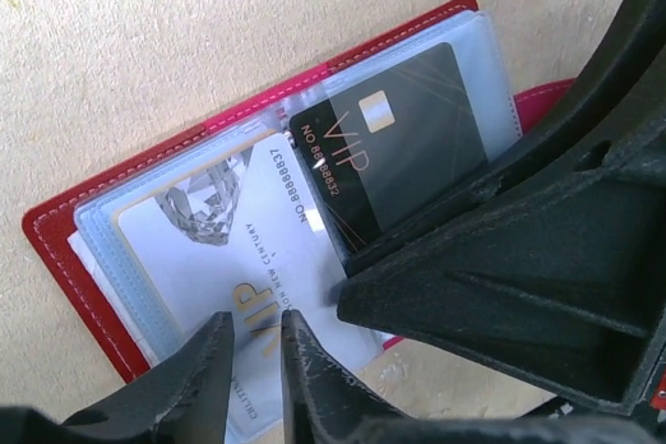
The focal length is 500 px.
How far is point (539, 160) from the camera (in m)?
0.14
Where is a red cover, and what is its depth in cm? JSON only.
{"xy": [49, 226], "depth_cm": 14.0}
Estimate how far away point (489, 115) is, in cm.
16.3
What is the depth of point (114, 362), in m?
0.15
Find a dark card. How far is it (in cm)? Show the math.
Location: (385, 144)
Edges: (317, 186), (471, 109)
Span in the image = sqrt((471 - 317)**2 + (186 - 109)**2) = 172 px
Physical span ~ 5.7 cm
Depth = focal length * physical span / span in the image = 500 * 5.7 / 172 = 16.6 cm
